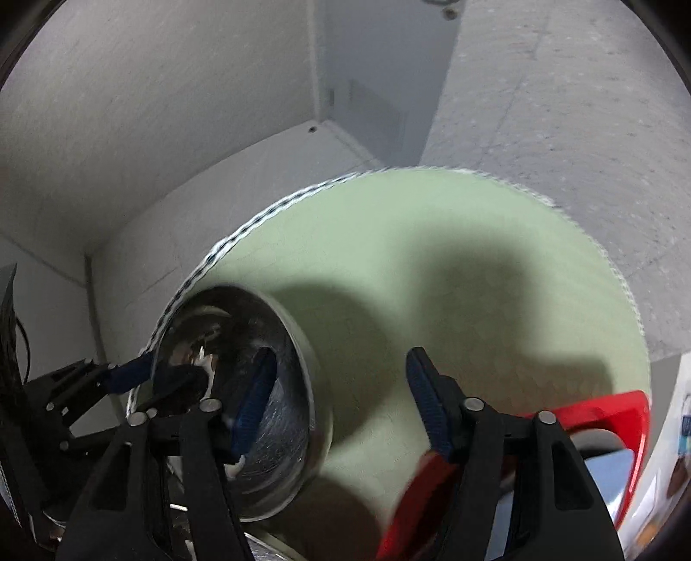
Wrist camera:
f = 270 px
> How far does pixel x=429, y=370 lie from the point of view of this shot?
About 3.7 in.
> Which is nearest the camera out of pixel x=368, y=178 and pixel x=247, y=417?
Pixel x=247, y=417.
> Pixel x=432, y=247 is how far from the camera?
About 7.6 in.
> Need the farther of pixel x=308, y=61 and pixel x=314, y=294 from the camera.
Pixel x=308, y=61.
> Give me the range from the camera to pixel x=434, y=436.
About 3.0 in.
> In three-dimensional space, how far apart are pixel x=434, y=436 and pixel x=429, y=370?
About 1.0 in.
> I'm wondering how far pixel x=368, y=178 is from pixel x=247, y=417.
About 7.3 in.
